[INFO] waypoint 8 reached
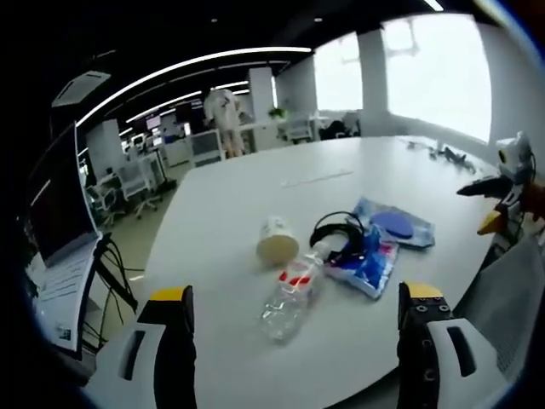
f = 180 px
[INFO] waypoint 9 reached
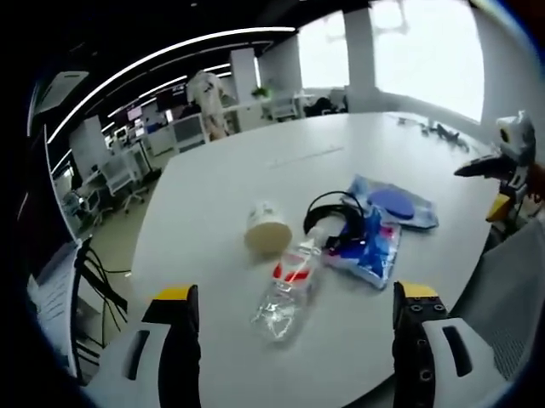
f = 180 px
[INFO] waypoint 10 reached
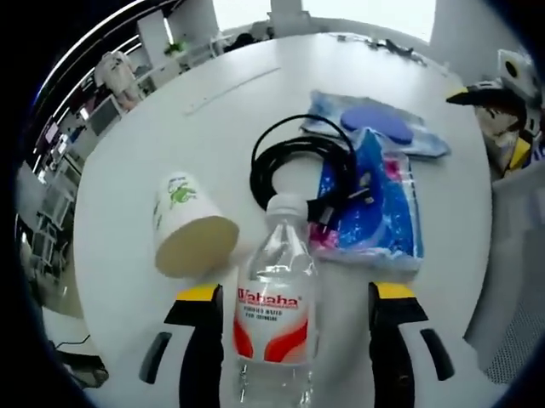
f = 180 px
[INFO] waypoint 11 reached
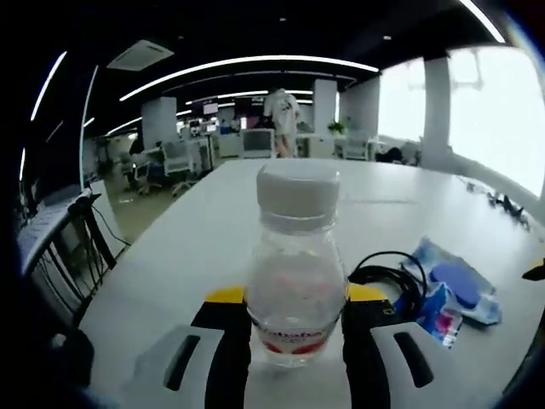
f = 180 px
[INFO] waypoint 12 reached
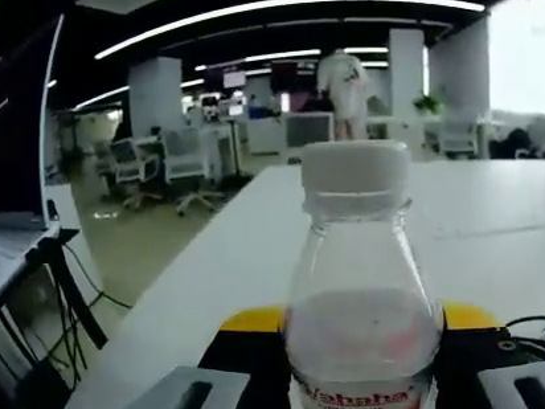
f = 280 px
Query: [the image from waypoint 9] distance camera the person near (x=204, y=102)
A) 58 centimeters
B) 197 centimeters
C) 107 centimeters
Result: B
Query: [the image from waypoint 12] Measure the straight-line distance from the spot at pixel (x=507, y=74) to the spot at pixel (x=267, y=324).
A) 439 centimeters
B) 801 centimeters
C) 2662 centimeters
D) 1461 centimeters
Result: A
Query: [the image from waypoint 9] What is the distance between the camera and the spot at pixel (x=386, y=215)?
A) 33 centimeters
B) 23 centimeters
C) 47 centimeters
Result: A
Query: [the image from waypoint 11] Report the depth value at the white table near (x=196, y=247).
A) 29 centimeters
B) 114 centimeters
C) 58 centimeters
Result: A
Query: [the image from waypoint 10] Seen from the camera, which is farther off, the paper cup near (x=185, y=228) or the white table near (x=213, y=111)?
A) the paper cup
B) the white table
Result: B
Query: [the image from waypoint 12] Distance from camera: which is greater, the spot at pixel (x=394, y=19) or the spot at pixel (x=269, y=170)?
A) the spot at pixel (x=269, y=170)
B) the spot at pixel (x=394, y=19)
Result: B
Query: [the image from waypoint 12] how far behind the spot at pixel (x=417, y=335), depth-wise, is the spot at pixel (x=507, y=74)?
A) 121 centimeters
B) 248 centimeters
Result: B
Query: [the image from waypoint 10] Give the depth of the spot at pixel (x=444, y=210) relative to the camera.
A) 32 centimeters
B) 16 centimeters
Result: B
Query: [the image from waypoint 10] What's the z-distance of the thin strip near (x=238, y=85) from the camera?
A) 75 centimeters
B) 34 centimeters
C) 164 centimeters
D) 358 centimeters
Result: B
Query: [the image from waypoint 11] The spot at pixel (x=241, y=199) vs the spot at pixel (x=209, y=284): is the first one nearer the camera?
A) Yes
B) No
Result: B
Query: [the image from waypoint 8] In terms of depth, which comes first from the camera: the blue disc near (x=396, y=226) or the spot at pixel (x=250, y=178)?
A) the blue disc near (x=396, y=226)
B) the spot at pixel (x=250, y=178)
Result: A
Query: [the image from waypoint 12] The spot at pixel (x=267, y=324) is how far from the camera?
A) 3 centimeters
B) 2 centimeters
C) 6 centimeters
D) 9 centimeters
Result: D
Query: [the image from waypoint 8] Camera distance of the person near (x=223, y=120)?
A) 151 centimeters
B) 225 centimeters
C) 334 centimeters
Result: B
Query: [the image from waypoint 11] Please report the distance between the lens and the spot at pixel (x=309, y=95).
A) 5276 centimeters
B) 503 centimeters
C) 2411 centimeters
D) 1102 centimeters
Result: B
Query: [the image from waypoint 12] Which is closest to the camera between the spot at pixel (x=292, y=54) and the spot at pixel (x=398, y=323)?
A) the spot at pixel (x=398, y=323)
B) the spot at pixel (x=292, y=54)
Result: A
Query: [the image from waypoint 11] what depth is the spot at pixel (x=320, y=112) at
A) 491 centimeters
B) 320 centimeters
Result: A
